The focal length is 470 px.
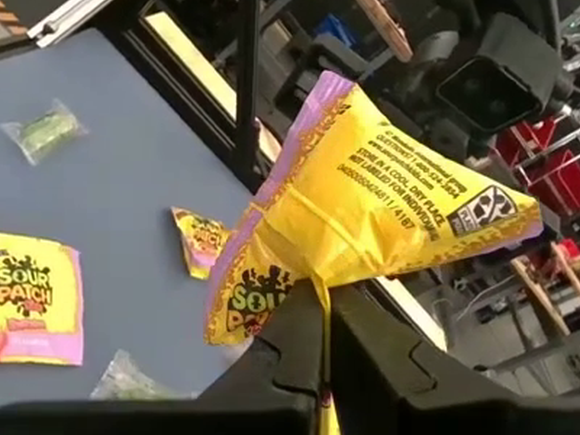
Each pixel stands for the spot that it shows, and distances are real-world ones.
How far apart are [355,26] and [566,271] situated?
238.7cm

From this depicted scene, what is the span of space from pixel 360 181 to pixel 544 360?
4316 mm

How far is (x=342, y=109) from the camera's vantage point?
0.117 metres

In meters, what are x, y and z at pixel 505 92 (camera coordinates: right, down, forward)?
(0.111, -0.065, 0.246)

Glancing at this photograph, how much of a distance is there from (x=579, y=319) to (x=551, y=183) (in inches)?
57.79

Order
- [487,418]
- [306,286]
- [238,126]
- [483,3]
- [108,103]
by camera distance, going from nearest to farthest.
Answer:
[487,418] → [306,286] → [483,3] → [108,103] → [238,126]

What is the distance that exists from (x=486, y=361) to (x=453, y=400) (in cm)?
421.2

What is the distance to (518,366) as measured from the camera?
3.586 meters

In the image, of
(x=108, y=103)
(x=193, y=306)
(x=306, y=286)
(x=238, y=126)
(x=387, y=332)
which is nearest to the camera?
(x=387, y=332)

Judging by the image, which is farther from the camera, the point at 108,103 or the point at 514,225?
the point at 108,103

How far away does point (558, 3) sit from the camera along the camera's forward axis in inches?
10.60

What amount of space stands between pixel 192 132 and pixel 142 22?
0.147 metres

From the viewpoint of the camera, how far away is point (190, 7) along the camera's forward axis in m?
2.622

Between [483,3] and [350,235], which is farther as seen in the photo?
[483,3]

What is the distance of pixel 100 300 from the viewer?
333 mm

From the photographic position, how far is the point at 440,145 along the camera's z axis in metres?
0.275

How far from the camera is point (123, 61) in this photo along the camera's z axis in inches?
20.37

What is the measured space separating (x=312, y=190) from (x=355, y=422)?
0.051 m

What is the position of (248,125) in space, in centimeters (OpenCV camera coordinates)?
(-5.0, -10.9, 55.8)

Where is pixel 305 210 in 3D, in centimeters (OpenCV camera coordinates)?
(0.3, -0.1, 10.7)

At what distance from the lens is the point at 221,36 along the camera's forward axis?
2637mm

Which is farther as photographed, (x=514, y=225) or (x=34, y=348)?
(x=34, y=348)

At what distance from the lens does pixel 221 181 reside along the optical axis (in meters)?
0.544
